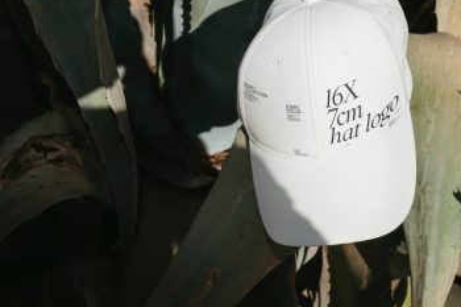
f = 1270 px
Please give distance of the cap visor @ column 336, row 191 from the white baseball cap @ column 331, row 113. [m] 0.09
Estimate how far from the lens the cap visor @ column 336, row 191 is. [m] 1.29
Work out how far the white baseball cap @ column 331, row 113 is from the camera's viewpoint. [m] 1.25
